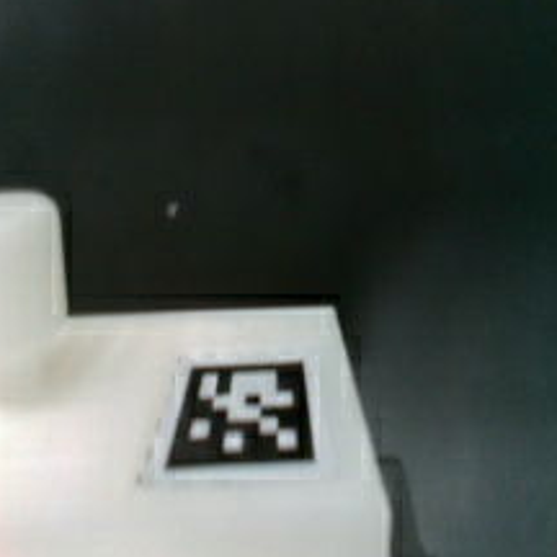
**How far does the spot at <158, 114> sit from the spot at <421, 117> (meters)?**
0.061 metres

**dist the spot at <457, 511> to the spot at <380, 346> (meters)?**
0.034 metres

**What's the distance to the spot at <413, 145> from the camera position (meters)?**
0.095 metres

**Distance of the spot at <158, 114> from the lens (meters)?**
0.094 metres

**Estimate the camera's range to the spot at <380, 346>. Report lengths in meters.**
0.102 metres

